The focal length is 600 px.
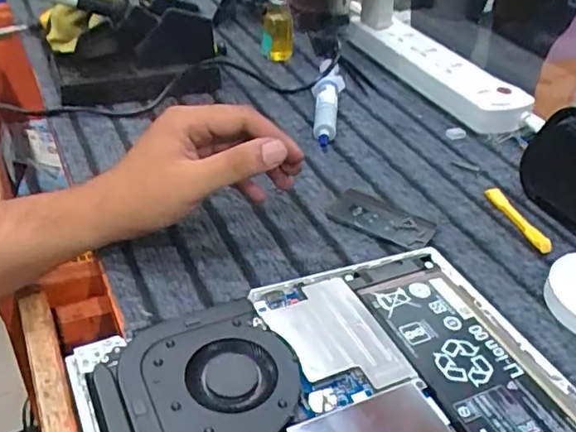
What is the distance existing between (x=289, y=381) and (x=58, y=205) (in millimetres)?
184

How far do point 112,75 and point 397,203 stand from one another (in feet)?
1.057

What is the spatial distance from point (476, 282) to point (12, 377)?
105.6 cm

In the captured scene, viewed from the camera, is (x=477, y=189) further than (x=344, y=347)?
Yes

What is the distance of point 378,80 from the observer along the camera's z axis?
67.3cm

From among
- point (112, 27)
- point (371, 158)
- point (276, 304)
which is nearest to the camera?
point (276, 304)

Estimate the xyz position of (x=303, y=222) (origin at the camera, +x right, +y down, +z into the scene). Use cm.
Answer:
(1.2, 0.5, 47.0)

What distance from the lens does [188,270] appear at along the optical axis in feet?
1.364

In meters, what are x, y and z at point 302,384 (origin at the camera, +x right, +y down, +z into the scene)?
(0.008, 0.091, 0.319)

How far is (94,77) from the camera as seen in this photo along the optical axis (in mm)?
614

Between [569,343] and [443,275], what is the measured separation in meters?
0.089

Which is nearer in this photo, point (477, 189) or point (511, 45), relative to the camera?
point (477, 189)

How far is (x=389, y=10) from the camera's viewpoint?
701 mm

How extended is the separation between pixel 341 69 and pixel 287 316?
373 millimetres

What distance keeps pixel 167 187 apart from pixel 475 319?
0.207 m

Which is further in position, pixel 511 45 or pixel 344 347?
pixel 511 45

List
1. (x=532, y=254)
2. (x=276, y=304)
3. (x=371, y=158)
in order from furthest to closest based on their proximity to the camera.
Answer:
(x=371, y=158), (x=532, y=254), (x=276, y=304)

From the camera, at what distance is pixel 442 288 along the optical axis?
38.9cm

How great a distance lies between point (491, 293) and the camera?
41.9cm

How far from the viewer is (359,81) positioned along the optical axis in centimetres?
66.1

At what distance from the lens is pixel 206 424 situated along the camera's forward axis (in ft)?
0.963

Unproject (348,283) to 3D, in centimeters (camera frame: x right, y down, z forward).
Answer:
(3.9, 4.3, 38.4)

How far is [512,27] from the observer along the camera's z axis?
90.0cm
